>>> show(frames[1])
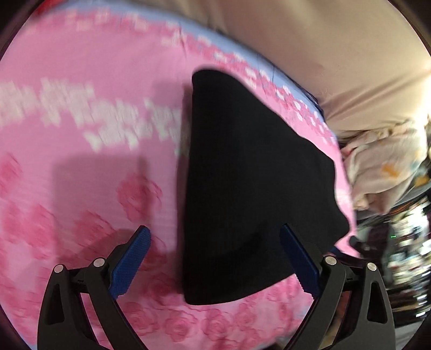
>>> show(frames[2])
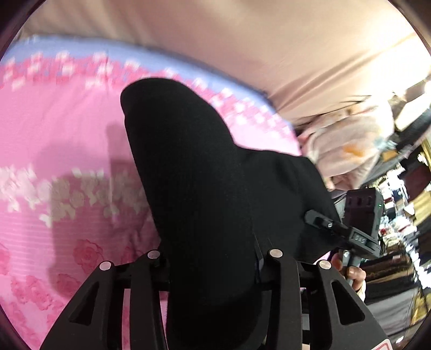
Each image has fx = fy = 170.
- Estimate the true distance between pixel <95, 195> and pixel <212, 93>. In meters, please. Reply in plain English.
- Roughly 0.382 m in a straight line.
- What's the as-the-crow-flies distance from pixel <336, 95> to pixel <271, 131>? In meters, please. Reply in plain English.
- Roughly 0.369 m.
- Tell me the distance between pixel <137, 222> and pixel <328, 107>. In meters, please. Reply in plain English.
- About 0.822 m apart.
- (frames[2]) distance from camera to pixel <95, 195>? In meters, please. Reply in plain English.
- Close to 0.147 m.
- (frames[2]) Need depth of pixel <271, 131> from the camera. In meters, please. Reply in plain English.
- Close to 0.543 m.
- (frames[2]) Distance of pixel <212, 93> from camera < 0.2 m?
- nope
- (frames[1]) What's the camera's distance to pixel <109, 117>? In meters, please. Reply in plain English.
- Its depth is about 0.116 m.
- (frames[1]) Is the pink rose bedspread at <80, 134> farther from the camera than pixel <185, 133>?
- nope
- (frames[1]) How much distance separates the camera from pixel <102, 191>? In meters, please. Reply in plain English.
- Estimated at 0.094 m.
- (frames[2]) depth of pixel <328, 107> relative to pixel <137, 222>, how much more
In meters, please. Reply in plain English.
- Pixel <328, 107> is 0.404 m farther back.
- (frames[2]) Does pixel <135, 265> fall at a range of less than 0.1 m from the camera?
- yep
